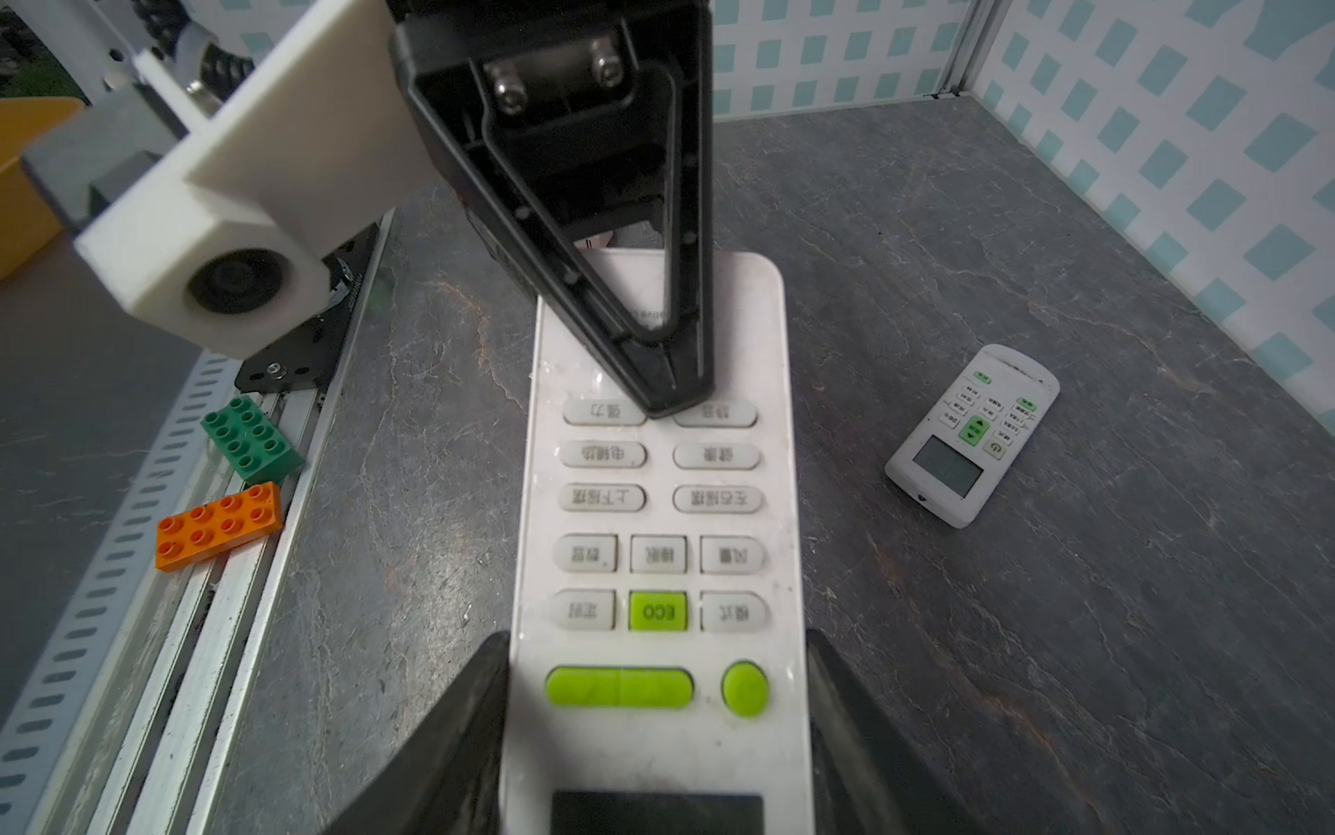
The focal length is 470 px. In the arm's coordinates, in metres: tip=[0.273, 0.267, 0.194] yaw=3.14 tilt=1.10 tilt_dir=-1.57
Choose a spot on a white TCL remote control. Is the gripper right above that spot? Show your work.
White TCL remote control: at (656, 714)
Spot straight below the gripper: (651, 666)
Gap right in the image ≈ 0.001 m
Gap up in the image ≈ -0.008 m
Image right, in the arm's axes = (cos(yaw), sin(yaw)) = (cos(3.14), sin(3.14)) = (-1.000, 0.002)
Image up, in the arm's axes = (-sin(yaw), cos(yaw)) = (-0.002, -1.000)
Move = gap right × image right + gap up × image up = 0.001 × (-1.000, 0.002) + (-0.008) × (-0.002, -1.000) = (-0.001, 0.008) m
Target = tip + move = (0.273, 0.267) + (-0.001, 0.008) = (0.272, 0.275) m
Length of the move = √((-0.001)² + 0.008²) = 0.008 m
Lined up (within 0.02 m)? 0.008 < 0.02, so yes
